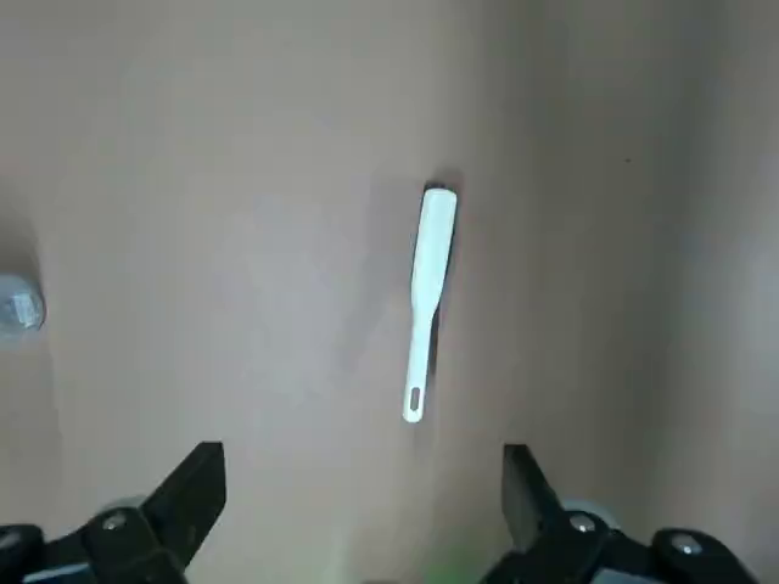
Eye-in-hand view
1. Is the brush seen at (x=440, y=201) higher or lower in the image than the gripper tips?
In the image, the brush seen at (x=440, y=201) appears higher than the gripper tips.
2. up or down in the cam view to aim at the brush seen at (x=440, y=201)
Go up.
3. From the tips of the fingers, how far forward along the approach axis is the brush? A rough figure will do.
Approximately 40 cm.
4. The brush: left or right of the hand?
From what I can see, right.
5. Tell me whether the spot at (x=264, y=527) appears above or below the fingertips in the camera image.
The spot at (x=264, y=527) appears below the fingertips in the camera image.
